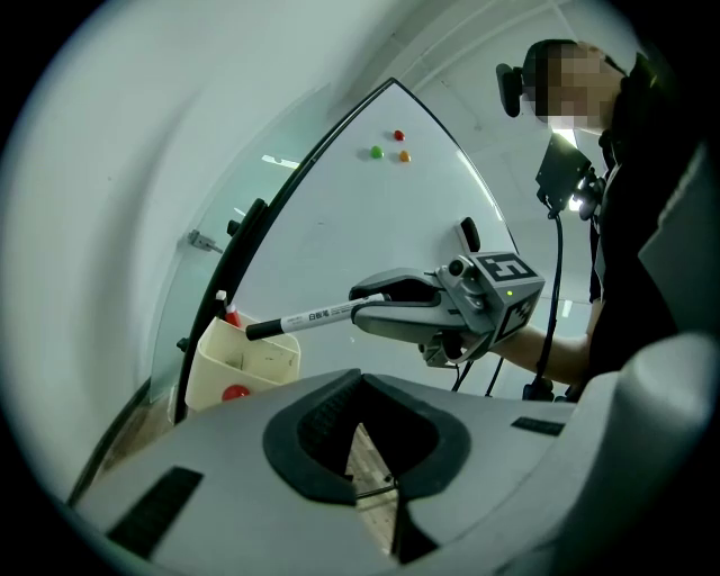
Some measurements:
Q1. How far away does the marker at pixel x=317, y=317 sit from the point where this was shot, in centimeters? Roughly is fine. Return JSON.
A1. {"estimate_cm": 15}

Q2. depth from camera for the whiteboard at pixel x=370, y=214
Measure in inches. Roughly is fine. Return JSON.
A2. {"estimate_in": 12}

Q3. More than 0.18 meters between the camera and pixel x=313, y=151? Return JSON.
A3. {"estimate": true}

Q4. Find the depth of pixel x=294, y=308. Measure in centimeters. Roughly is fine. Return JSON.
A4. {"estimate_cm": 26}

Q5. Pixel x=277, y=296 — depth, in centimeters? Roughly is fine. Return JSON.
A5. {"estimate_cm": 25}

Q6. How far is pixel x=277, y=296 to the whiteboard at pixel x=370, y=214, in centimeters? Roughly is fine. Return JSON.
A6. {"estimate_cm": 22}

